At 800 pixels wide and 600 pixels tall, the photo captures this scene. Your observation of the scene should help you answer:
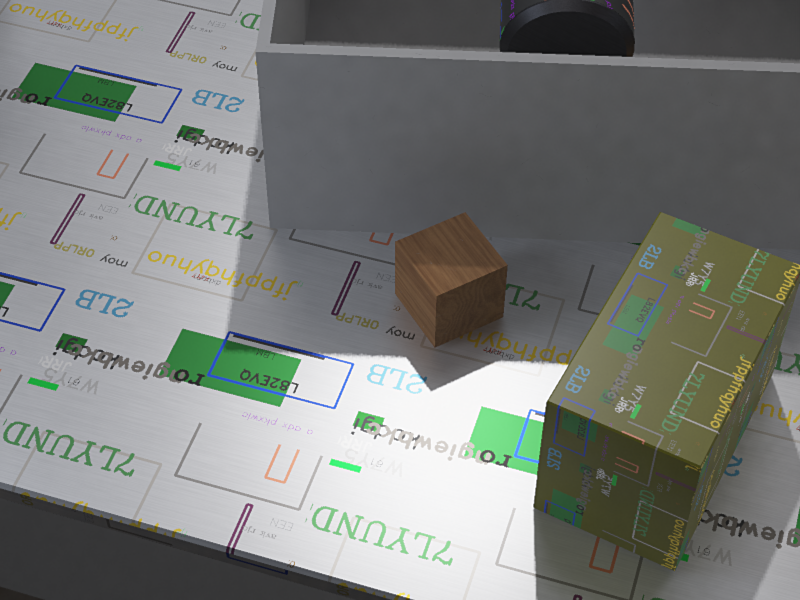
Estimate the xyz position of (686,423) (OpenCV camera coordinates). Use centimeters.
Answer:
(11.6, 5.0, 67.5)

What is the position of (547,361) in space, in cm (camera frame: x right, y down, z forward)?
(7.1, 3.0, 79.8)

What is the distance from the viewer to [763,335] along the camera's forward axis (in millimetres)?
705

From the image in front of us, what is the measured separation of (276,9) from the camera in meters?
0.785

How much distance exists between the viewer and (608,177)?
0.811 m

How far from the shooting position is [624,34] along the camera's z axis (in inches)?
31.55

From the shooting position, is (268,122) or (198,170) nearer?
(268,122)

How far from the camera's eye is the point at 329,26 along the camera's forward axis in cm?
94.7

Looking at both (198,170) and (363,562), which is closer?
(363,562)

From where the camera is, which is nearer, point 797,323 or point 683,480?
point 683,480

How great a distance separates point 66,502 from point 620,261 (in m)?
0.298

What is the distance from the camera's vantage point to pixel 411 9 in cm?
95.6

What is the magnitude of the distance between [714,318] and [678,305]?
0.053 ft

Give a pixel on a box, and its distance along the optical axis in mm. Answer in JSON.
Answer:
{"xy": [663, 389], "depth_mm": 686}

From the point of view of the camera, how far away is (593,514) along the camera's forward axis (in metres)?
0.724

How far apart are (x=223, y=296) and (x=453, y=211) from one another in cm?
12.3

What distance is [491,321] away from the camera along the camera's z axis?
2.665ft

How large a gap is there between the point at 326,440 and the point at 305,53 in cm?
17.8
